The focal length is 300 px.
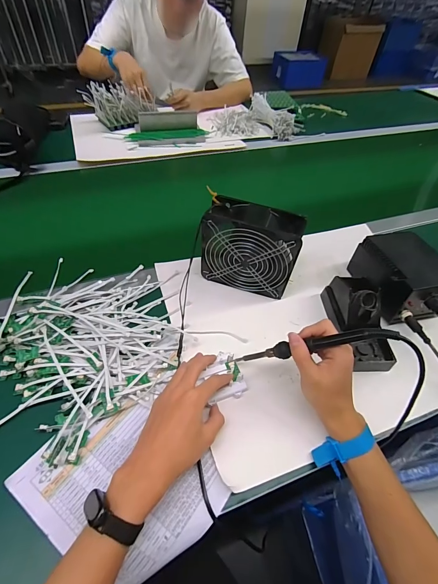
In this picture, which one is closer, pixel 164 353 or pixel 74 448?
pixel 74 448

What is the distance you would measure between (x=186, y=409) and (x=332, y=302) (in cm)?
31.2

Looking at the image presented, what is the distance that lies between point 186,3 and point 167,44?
226 millimetres

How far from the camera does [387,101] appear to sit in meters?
1.162

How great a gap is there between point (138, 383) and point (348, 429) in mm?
272

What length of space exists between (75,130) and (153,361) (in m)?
0.797

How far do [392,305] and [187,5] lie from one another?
3.314 feet

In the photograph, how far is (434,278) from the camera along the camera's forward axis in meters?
0.449

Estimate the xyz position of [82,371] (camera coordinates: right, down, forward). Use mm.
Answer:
(-186, 109, 408)

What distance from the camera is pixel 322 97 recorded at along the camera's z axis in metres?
1.194

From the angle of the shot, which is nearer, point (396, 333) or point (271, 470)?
point (396, 333)

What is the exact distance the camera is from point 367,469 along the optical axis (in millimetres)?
343

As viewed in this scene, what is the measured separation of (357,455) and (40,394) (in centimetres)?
40.0

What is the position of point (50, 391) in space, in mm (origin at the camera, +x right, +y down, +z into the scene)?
(-223, 131, 396)

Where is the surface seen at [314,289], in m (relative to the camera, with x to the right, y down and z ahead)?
(0.177, -0.005, 0.556)

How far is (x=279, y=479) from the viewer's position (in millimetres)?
354

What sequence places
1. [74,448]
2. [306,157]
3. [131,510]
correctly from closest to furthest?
1. [131,510]
2. [74,448]
3. [306,157]

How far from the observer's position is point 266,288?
1.677 feet

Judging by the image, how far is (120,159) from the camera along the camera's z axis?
31.65 inches

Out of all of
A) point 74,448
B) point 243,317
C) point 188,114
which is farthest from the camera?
point 188,114

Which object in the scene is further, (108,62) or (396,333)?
(108,62)

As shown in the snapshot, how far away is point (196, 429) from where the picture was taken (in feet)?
1.091

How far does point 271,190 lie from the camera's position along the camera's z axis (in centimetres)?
107.9
